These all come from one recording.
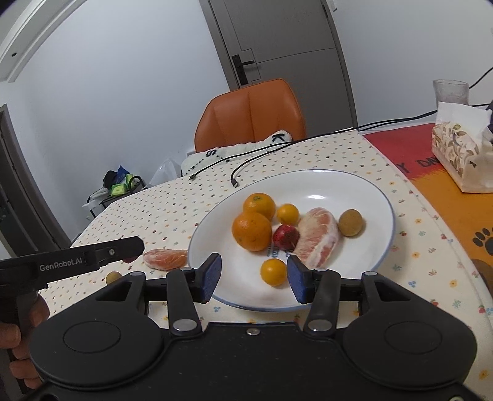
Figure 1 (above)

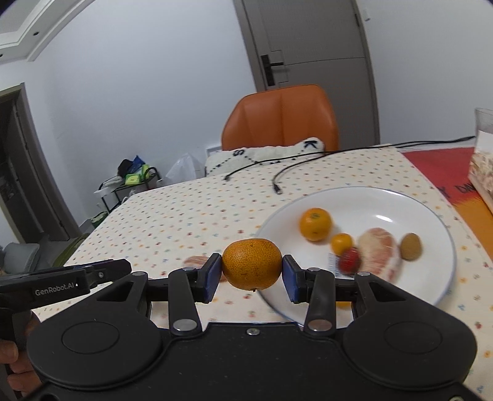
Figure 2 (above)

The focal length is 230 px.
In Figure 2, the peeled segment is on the right.
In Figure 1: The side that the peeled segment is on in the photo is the left.
